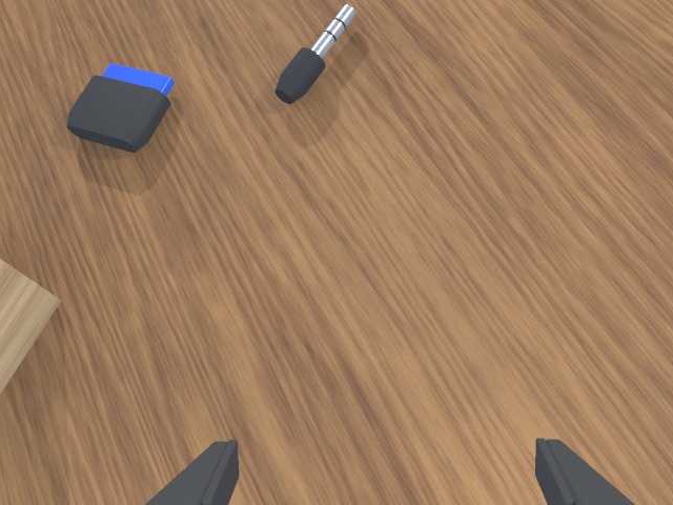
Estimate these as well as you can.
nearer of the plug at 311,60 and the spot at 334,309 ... The spot at 334,309.
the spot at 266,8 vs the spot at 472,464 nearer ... The spot at 472,464.
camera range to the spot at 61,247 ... 30.1 centimetres.
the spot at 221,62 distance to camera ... 32.7 centimetres.
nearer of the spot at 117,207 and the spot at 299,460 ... The spot at 299,460.
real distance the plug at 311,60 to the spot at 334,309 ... 10.7 centimetres.
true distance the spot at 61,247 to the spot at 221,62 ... 10.6 centimetres.
